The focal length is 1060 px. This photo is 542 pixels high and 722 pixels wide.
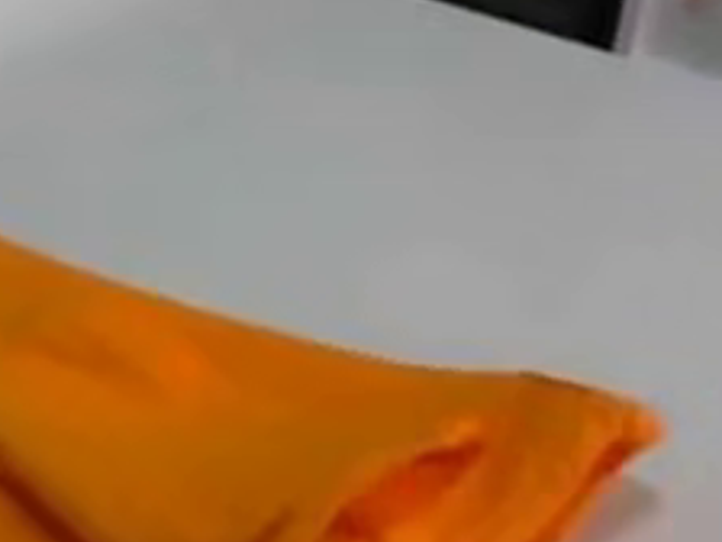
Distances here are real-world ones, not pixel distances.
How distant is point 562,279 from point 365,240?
86mm

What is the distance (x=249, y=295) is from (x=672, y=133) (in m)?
0.285

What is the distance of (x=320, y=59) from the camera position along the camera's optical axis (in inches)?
24.27

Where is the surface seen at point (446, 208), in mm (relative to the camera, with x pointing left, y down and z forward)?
(-40, -29, 496)

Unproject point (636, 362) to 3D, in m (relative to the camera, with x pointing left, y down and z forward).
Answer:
(-0.109, 0.036, 0.410)

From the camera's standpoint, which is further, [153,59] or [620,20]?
[620,20]

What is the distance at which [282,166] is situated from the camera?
1.691 ft

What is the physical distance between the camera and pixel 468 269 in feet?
1.497

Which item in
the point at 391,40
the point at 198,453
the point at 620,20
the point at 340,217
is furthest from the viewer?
the point at 620,20

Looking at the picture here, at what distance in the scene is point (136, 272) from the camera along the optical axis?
17.05 inches

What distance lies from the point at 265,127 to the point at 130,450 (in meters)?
0.234

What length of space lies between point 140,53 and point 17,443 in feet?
0.986

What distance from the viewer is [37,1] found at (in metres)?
0.635

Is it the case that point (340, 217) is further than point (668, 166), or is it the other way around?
point (668, 166)

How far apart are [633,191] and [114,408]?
0.284 m

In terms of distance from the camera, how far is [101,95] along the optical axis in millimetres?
554

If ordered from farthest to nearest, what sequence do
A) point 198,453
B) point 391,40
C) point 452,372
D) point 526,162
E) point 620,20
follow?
point 620,20 > point 391,40 > point 526,162 > point 452,372 > point 198,453

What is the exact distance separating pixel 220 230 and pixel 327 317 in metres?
0.072

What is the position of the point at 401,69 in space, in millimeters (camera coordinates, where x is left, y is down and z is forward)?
(-25, -113, 622)

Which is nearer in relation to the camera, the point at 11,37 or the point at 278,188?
the point at 278,188

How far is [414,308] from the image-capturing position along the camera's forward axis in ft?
1.412

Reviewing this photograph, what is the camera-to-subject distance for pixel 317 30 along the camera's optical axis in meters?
0.652

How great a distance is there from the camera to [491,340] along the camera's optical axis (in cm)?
41.5
